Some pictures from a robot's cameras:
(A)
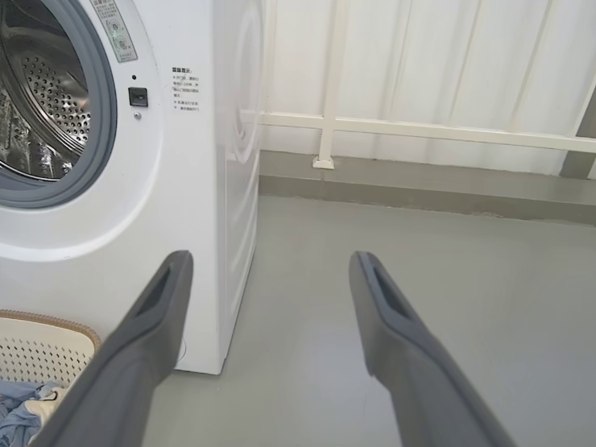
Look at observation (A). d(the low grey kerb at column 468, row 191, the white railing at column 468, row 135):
17 cm
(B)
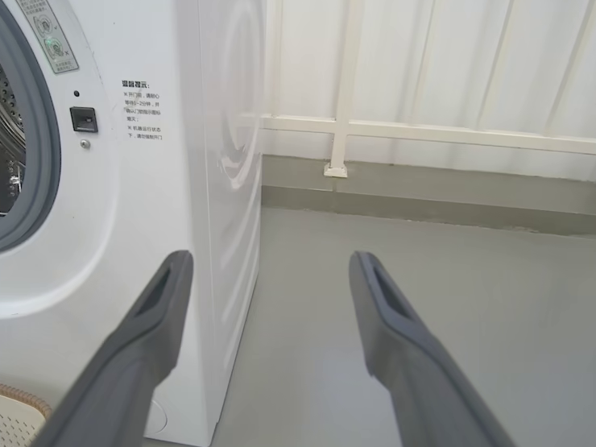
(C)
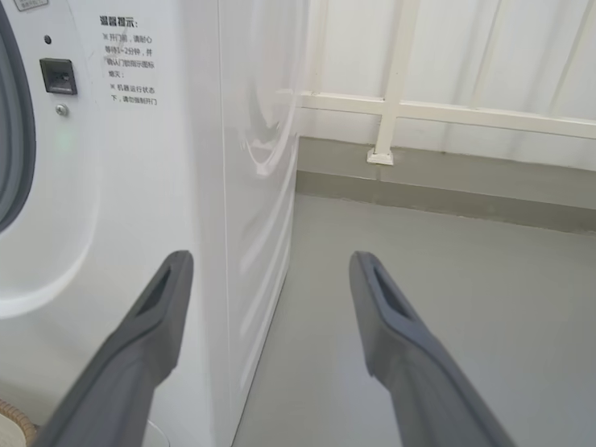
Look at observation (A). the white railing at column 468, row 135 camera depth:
127 cm
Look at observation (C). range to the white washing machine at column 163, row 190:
24 cm
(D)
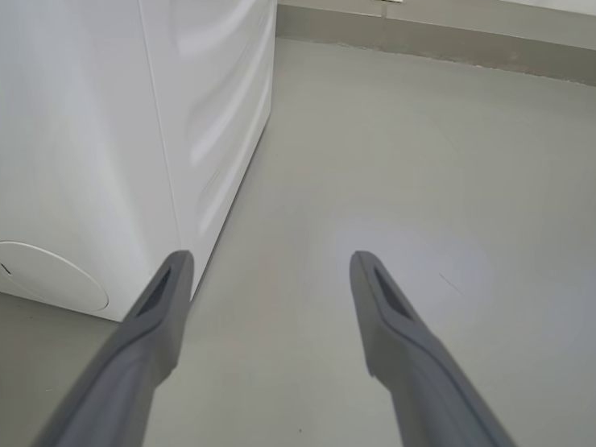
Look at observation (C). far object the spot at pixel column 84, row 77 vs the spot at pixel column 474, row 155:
the spot at pixel column 474, row 155
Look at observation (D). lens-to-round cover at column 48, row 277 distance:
33 cm
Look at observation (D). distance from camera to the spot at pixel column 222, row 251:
46 cm
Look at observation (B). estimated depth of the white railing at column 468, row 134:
113 cm
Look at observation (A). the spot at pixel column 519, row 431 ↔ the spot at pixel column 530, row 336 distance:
25 cm
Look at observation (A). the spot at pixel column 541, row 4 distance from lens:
114 cm
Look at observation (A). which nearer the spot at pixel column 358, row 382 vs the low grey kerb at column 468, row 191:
the spot at pixel column 358, row 382
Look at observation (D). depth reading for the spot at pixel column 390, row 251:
50 cm
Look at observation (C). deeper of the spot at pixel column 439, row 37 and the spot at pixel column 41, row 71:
the spot at pixel column 439, row 37
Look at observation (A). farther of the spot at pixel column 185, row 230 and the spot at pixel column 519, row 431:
the spot at pixel column 519, row 431
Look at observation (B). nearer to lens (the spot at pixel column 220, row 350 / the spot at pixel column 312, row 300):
the spot at pixel column 220, row 350
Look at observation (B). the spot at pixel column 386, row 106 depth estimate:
116 cm
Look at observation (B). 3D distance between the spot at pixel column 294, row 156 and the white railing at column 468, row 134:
50 cm
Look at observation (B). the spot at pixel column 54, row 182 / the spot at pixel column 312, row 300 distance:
58 cm
